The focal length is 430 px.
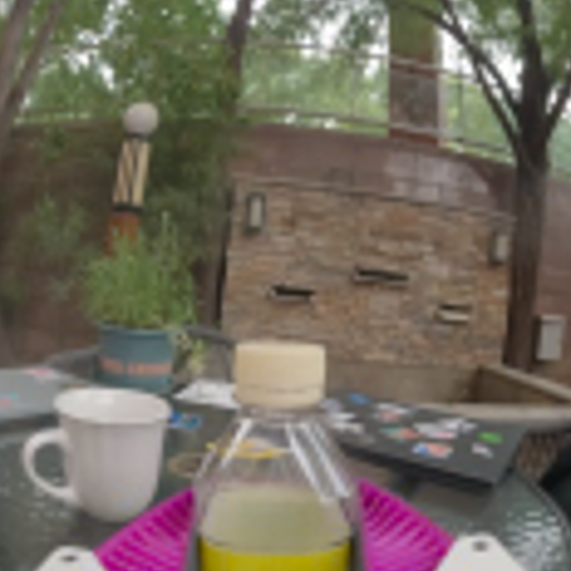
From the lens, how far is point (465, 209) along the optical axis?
335.2 centimetres

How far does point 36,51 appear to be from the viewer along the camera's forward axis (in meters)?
2.600

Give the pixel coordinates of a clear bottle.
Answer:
[273,548]

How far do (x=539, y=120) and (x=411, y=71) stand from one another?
1.198m

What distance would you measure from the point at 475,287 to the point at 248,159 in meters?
2.106

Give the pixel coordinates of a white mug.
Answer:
(105, 455)

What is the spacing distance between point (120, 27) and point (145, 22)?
0.202 m

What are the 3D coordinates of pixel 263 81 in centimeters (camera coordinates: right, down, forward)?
(-16.2, -159.3, 307.7)

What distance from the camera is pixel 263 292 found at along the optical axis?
3156mm

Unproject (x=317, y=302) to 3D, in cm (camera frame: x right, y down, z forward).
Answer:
(24.0, 12.6, 322.0)

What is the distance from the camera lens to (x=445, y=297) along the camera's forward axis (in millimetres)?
3355

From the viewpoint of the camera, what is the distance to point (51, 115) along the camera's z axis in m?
2.747

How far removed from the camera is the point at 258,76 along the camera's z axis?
3.068 metres

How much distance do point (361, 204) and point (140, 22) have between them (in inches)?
91.02

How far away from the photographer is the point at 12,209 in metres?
2.733

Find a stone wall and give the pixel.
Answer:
(361, 263)

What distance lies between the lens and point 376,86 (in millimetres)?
3202
